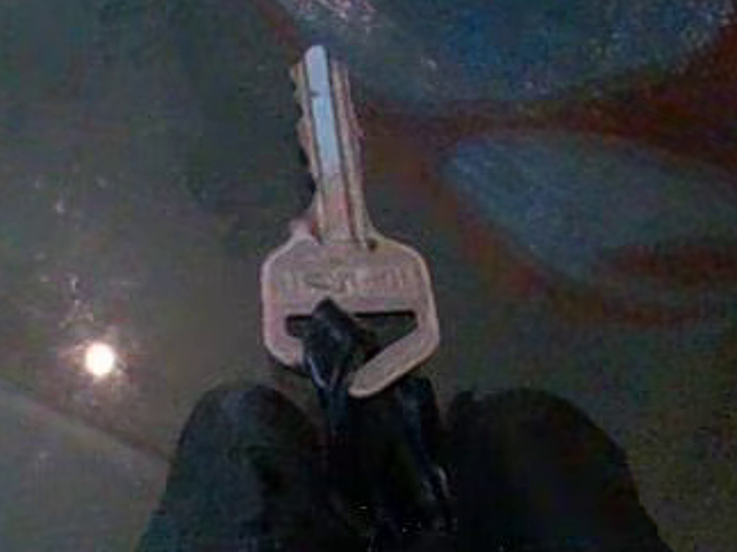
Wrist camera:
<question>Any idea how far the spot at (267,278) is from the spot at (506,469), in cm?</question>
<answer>About 3.6cm.</answer>
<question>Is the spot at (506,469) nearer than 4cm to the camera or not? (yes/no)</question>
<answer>No.</answer>
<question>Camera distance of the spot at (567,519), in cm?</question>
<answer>About 7.4cm.</answer>
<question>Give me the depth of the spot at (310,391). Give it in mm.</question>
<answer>About 93mm.</answer>
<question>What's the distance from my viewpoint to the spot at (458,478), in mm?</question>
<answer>About 90mm.</answer>
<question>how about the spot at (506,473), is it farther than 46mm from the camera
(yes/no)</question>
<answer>Yes.</answer>
